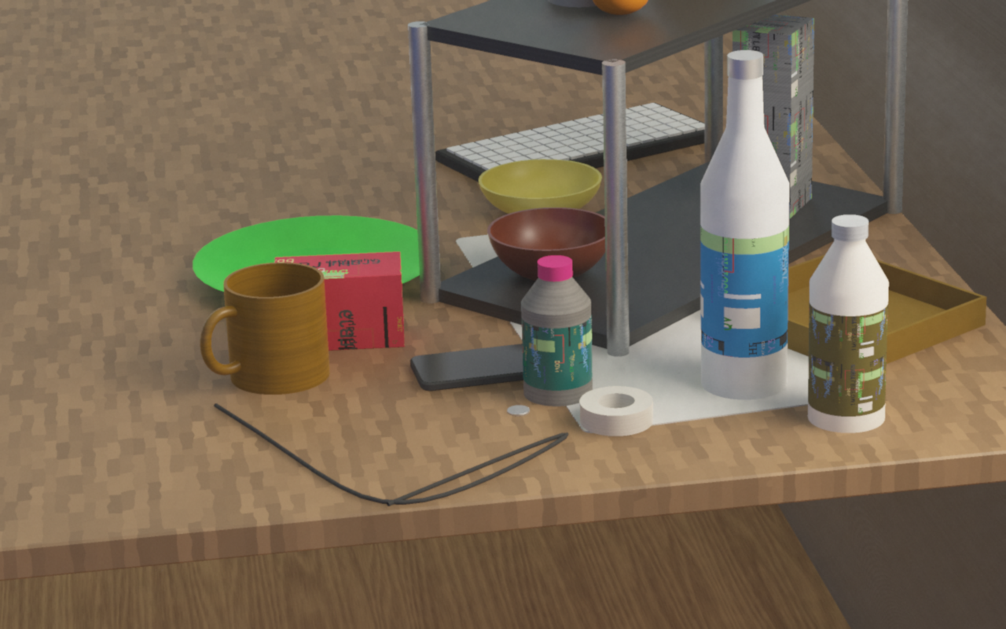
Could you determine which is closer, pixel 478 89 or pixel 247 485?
pixel 247 485

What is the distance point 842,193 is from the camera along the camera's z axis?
8.834ft

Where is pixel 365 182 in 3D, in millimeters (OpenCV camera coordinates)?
(-151, -145, 2821)

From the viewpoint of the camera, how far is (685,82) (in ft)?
10.289

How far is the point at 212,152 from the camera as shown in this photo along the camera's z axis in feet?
9.637

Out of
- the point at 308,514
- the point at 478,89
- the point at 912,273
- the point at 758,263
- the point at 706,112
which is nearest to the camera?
the point at 308,514

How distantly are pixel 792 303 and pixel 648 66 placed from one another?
0.834 m

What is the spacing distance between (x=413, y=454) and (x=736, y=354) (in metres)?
0.298

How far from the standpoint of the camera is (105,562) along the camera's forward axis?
6.675 feet

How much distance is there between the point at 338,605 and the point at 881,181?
42.52 inches

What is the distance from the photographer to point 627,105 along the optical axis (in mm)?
3056

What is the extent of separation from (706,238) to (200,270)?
573 millimetres

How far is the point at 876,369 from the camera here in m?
2.156

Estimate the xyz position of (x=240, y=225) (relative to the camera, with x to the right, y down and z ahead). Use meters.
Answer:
(-0.278, -0.094, 2.705)

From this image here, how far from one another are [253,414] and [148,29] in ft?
4.319

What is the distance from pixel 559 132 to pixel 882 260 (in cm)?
50.6

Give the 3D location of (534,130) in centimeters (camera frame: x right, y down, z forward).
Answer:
(3.5, -21.1, 292.4)

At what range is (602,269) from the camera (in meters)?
2.508

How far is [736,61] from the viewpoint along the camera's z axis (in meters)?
2.150

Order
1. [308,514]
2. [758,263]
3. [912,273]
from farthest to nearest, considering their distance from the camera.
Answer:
[912,273], [758,263], [308,514]

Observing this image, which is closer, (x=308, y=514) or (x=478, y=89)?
(x=308, y=514)

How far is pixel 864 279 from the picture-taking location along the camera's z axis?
2126mm
